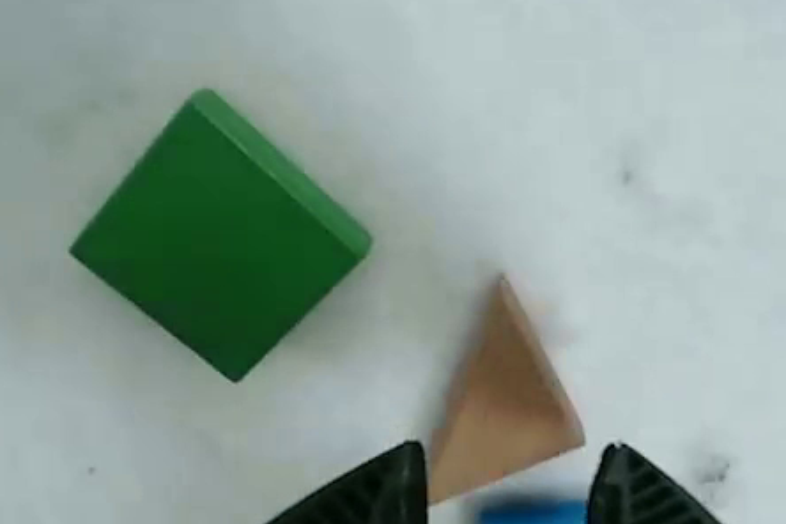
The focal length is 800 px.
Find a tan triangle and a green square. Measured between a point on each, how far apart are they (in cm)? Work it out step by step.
Tan triangle: at (510, 418), depth ≈ 14.6 cm
Green square: at (220, 238), depth ≈ 12.6 cm
Offset in the image plane ≈ 5.6 cm
Depth offset = 14.6 - 12.6 = 2.0 cm
Straight-line distance = √(offset in the image plane² + depth offset²) = √(5.6² + 2.0²) = 5.9 cm
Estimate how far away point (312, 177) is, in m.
0.131
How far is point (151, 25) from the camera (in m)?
0.122
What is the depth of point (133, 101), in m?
0.127
